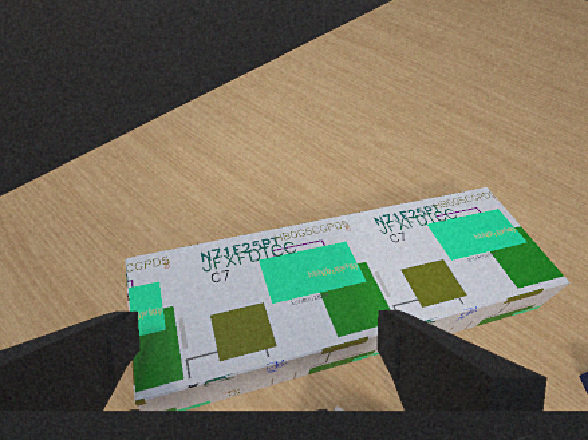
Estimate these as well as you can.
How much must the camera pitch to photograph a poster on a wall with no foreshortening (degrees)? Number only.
49
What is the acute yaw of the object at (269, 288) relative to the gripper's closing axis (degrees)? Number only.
17
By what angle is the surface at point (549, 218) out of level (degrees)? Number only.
0
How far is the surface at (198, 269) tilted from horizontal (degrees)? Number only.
0
